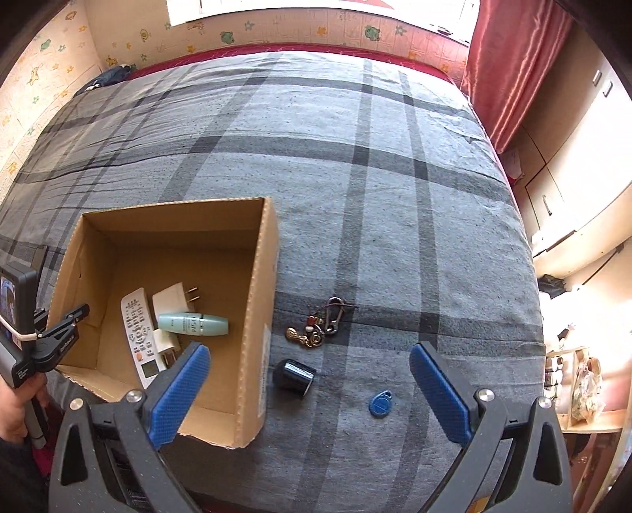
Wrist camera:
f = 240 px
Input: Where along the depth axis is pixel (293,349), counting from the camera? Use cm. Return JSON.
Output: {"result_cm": 27.9}
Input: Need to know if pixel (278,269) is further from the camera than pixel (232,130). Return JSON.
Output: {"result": false}
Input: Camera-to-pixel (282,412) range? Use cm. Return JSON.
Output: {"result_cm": 24.6}
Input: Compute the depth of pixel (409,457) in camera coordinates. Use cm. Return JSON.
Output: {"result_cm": 22.0}
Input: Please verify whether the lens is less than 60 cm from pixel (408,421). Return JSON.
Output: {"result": true}
